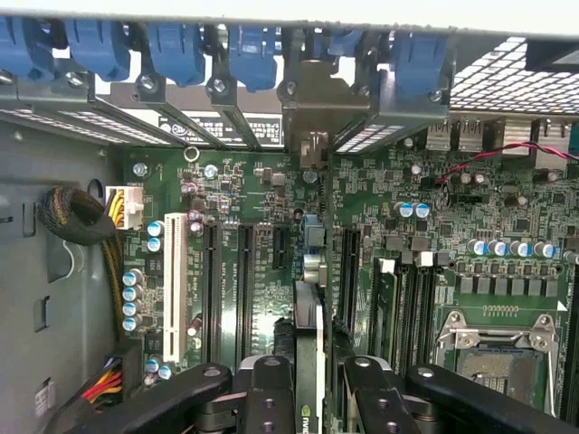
deeper object, the gpu near (308, 325) vs the motherboard near (398, 181) ... the motherboard
the spot at pixel (267, 122) distance to camera ... 0.135 metres
deeper of the spot at pixel (430, 167) and the spot at pixel (30, 51) ... the spot at pixel (430, 167)
the spot at pixel (293, 247) depth ... 0.212 metres
